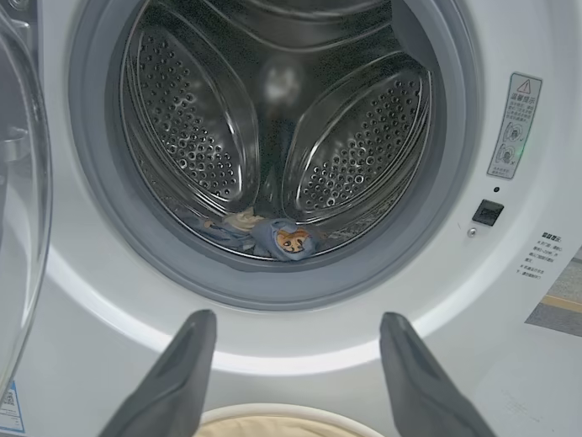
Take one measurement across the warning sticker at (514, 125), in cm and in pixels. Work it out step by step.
Physical size ≈ 8.4 cm
Edges: (502, 178), (527, 76)
Apparent size = √((527 - 502)² + (178 - 76)²) = 105 px
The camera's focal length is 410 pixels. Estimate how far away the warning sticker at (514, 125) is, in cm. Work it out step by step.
Depth = focal length × physical size / apparent size = 410 × 8.4 / 105 = 32.8 cm
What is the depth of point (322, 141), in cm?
68.5
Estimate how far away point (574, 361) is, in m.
1.17
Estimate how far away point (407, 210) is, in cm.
40.4
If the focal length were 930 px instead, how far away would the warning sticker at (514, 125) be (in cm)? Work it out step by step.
Depth = focal length × physical size / apparent size = 930 × 8.4 / 105 = 74.4 cm
